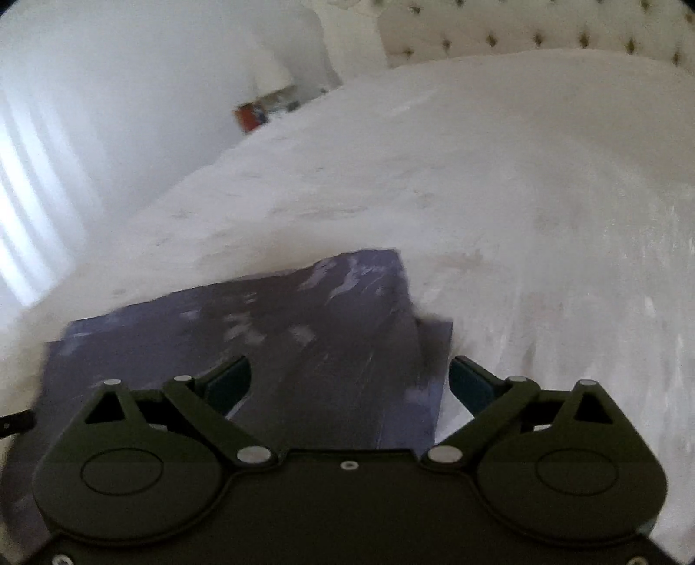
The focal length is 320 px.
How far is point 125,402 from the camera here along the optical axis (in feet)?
0.23

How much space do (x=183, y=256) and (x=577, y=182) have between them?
484mm

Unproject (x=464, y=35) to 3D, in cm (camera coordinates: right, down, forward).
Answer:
(32.5, -74.5, 68.4)

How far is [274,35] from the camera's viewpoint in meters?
1.18

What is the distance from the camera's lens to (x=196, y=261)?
0.38 m

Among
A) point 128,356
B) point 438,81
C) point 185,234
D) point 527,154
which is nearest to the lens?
point 128,356

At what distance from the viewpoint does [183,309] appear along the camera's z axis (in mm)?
263

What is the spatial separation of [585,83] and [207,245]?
26.96 inches

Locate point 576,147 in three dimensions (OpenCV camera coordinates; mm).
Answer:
(261, -169, 286)

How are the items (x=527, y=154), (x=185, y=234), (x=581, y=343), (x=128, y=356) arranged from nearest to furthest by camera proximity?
(x=581, y=343) < (x=128, y=356) < (x=527, y=154) < (x=185, y=234)

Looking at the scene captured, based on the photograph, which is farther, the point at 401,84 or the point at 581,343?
the point at 401,84

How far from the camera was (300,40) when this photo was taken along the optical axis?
3.660ft

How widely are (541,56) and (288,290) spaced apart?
0.80 meters

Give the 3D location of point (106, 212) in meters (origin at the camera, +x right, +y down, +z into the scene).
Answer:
(-1.104, -0.359, 1.122)

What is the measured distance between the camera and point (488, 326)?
0.18m

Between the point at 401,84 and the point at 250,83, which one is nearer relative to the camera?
the point at 401,84

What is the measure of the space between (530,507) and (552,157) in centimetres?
36.6

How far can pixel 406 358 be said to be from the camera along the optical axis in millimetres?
173

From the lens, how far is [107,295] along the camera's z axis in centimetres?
41.7

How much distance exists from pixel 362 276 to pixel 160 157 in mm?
1490

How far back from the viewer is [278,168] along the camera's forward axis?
53.8cm

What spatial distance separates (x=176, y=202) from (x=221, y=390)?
0.67 metres

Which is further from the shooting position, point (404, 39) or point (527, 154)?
point (404, 39)
